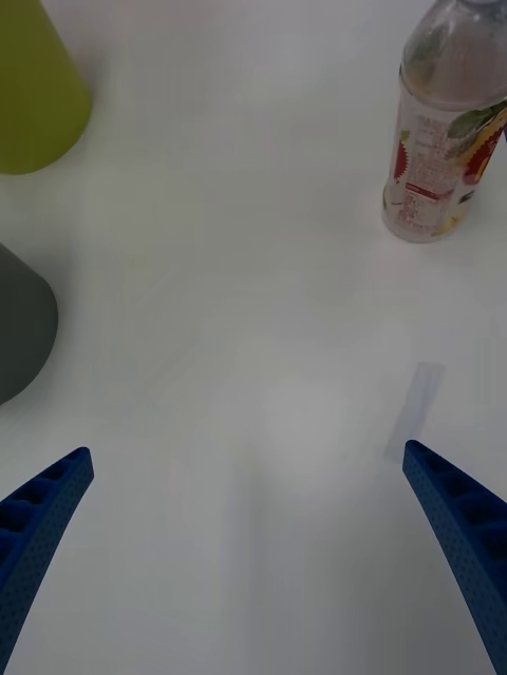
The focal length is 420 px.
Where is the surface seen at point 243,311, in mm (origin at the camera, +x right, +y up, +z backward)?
(-8, 25, -368)

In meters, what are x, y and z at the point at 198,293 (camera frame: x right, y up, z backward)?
(-0.050, 0.042, -0.384)

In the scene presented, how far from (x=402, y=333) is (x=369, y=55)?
30.2 centimetres

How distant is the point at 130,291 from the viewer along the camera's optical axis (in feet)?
1.317

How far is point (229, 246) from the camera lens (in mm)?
392

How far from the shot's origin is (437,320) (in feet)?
1.083

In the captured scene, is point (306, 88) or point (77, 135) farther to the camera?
point (77, 135)

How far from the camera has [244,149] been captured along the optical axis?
422 millimetres

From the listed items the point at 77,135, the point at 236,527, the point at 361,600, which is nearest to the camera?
the point at 361,600

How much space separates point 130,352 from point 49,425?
0.100 meters

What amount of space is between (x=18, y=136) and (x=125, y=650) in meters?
0.489

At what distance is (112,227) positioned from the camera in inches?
16.93

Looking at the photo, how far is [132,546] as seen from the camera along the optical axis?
33.0 cm

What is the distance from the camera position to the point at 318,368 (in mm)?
339

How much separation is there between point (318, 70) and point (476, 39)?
272 millimetres

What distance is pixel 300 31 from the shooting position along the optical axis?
454 mm

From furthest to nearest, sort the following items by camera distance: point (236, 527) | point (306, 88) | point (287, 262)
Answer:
1. point (306, 88)
2. point (287, 262)
3. point (236, 527)

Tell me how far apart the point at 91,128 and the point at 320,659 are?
559 millimetres

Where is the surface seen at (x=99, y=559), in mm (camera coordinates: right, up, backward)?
(-123, -178, -333)

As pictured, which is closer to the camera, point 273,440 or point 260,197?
point 273,440

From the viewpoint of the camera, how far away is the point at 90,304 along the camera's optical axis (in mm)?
408

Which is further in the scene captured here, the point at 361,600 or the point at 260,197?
the point at 260,197

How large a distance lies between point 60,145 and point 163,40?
182mm
